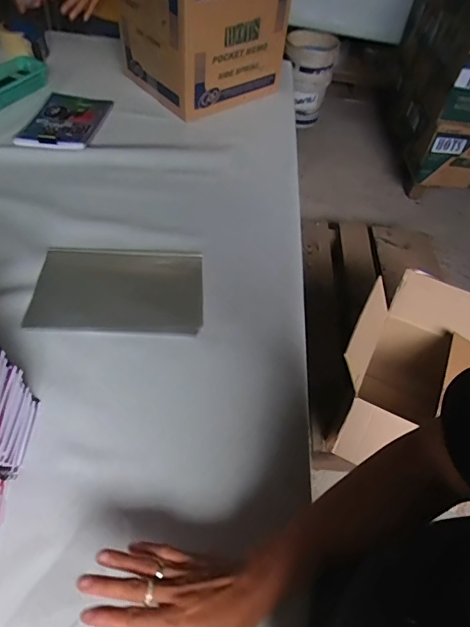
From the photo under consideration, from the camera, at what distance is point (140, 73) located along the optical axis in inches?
40.95

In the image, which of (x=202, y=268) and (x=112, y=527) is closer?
(x=112, y=527)

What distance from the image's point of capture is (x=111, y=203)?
76.8cm

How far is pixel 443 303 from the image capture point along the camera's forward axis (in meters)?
1.088

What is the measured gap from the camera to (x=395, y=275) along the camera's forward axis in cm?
164.3

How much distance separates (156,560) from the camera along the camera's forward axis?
1.302 ft

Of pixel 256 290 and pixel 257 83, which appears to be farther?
pixel 257 83

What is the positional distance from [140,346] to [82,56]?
913mm

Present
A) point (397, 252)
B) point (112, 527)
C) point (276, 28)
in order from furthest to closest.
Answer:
point (397, 252), point (276, 28), point (112, 527)

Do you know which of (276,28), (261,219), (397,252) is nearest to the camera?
(261,219)

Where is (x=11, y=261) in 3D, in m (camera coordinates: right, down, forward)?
(-0.364, -0.085, 0.686)

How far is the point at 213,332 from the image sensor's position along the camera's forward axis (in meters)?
0.631

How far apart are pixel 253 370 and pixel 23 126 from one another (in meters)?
0.771

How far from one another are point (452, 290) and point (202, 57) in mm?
821

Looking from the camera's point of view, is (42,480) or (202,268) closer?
(42,480)

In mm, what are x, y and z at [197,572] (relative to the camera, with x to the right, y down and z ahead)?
(-35, 239, 390)

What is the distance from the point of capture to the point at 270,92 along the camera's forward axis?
105.1 cm

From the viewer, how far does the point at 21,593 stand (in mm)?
420

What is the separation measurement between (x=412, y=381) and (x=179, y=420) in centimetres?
93.7

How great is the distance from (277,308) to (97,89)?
771mm

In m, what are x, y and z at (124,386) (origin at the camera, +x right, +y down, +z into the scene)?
(-0.149, 0.098, 0.570)

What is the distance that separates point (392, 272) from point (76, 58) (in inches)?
50.28

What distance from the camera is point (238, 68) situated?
0.982 meters
